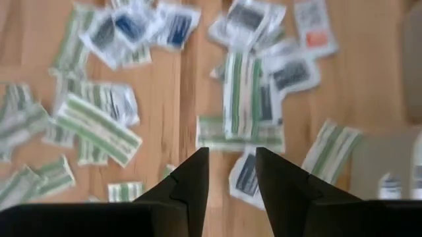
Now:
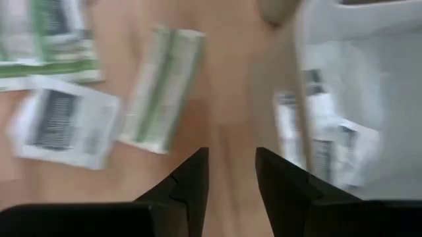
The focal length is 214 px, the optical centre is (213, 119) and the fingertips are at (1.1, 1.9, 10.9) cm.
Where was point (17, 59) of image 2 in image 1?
[241, 134]
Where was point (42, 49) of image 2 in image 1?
[254, 128]
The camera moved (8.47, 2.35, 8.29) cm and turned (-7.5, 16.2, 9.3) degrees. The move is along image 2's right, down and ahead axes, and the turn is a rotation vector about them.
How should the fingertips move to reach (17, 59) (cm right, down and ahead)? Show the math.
In image 1: (241, 134)
Lens distortion: small
Corrected for the turn = (241, 134) rotated by (7.5, -16.2, -9.3) degrees = (180, 106)
Disparity in x = 180 − 17 = 163 px
Pixels from centre = 180 − 213 = -33 px
Depth = (focal length × move right − pixels from centre × move ahead) ÷ disparity = (214 × 8.47 − (-33) × 8.29) ÷ 163 = (1812.58 − (-273.57)) ÷ 163 = 2086.15 ÷ 163 = 12.8 cm
Right of the camera ≈ -11.9 cm
Down from the camera ≈ -3.6 cm
Offset = (right, down, depth) − fingertips = (-11.9, -3.6, 12.8) − (1.1, 1.9, 10.9) = (-13.0, -5.5, 1.9) cm
Between the fingers? no
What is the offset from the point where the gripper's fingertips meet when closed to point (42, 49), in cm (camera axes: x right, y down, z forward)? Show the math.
In image 1: (254, 128)
Lens distortion: small
Corrected for the turn = (254, 128) rotated by (7.5, -16.2, -9.3) degrees = (192, 98)
Disparity in x = 192 − 42 = 150 px
Pixels from centre = 192 − 213 = -21 px
Depth = (focal length × move right − pixels from centre × move ahead) ÷ disparity = (214 × 8.47 − (-21) × 8.29) ÷ 150 = (1812.58 − (-174.09)) ÷ 150 = 1986.67 ÷ 150 = 13.2 cm
Right of the camera ≈ -10.7 cm
Down from the camera ≈ -4.4 cm
Offset = (right, down, depth) − fingertips = (-10.7, -4.4, 13.2) − (1.1, 1.9, 10.9) = (-11.8, -6.3, 2.3) cm
Between the fingers? no
